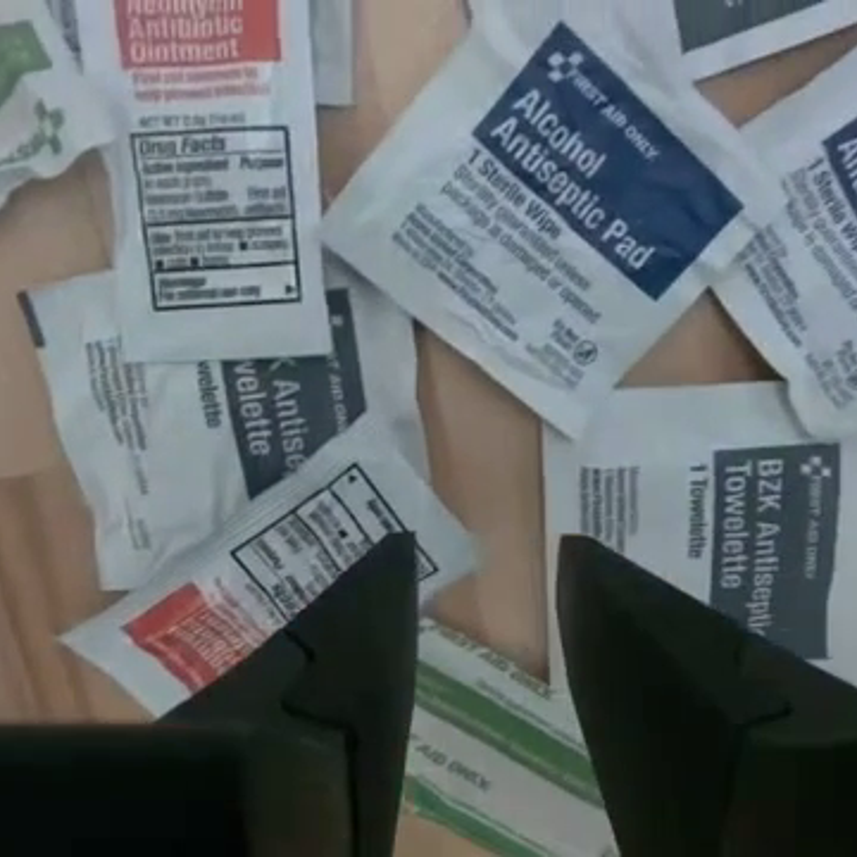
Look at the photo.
If the red-and-white ointment packet at pixel x=277, y=579 were picked up and set down at the green-white strip at pixel x=482, y=720, it would have traveled across the image to the right.
Since the green-white strip at pixel x=482, y=720 won't move, the towelette packet at pixel x=715, y=515 must go to the left in the image to meet it.
Sliding the green-white strip at pixel x=482, y=720 over to the towelette packet at pixel x=715, y=515 would move it in the image in this vertical direction: up.
